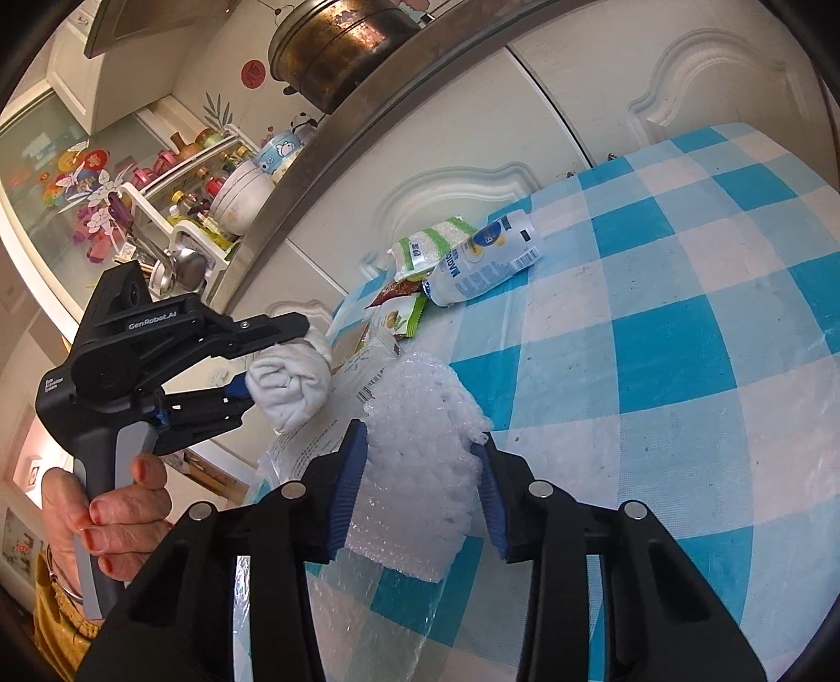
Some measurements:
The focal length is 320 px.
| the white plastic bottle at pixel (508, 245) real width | 4.0cm. |
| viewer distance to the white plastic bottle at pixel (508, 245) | 20.8cm. |
